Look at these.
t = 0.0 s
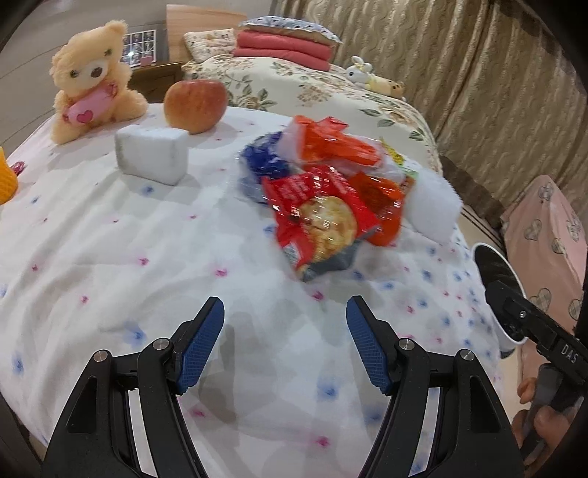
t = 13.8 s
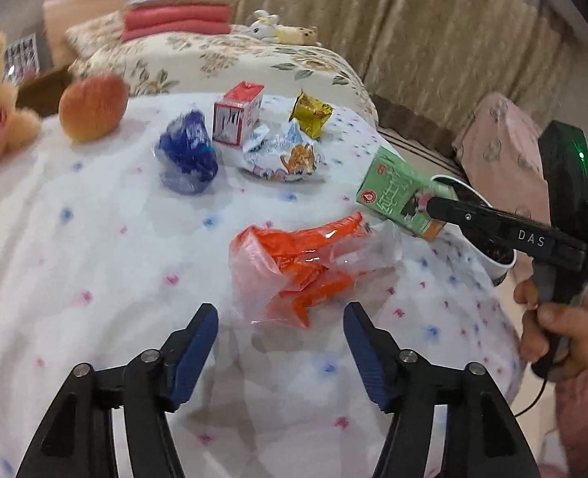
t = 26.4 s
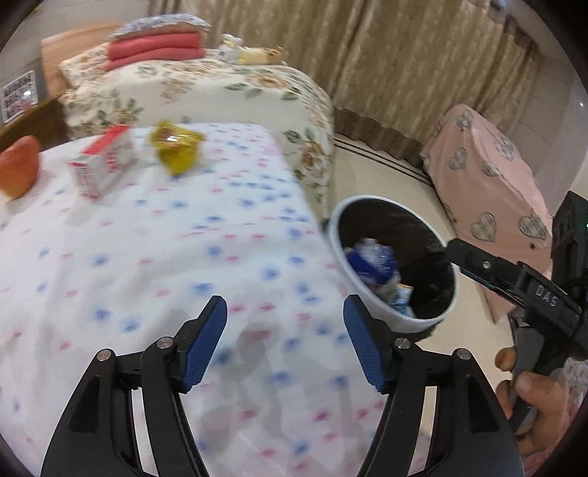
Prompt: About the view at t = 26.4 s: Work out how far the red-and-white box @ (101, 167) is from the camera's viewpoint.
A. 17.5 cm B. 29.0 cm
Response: A.

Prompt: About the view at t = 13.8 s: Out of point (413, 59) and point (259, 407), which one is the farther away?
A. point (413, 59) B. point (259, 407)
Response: A.

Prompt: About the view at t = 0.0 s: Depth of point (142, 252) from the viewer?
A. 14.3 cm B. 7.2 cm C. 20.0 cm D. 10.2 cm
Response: A.

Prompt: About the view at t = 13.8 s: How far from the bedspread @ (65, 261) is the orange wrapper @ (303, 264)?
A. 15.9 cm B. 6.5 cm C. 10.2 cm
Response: A.

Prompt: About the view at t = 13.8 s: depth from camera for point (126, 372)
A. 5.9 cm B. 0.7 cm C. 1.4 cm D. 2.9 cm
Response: A.

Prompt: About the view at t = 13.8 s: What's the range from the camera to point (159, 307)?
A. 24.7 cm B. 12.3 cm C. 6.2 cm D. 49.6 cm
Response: B.

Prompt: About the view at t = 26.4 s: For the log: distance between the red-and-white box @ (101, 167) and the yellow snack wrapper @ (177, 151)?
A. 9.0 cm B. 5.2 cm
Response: A.

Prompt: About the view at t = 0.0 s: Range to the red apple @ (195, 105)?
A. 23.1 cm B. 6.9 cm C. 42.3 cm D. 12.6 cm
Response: A.

